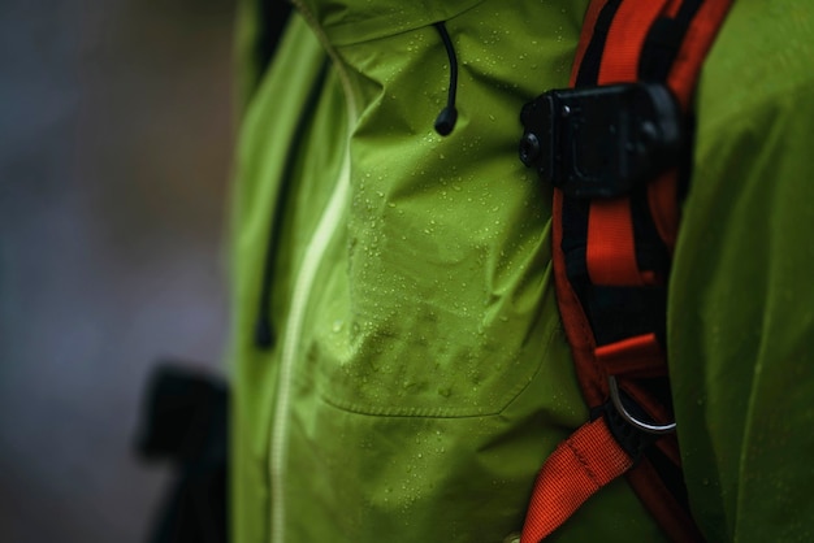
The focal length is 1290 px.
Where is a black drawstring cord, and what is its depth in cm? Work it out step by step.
Pixel: (278, 217)
Edges: (255, 344), (325, 59)
Size in the image = √((325 − 255)² + (344 − 59)²) = 293 px
Actual size ≈ 13.8 cm
Distance = focal length × actual size / size in the image = 1290 × 13.8 / 293 = 60.8 cm
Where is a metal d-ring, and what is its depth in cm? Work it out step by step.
Pixel: (631, 417)
Edges: (607, 383), (663, 434)
Size in the image = √((663 − 607)² + (434 − 383)²) = 76 px
Actual size ≈ 2.7 cm
Distance = focal length × actual size / size in the image = 1290 × 2.7 / 76 = 45.8 cm
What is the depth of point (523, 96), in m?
0.482
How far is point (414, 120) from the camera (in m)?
0.492
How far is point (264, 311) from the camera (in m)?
0.603
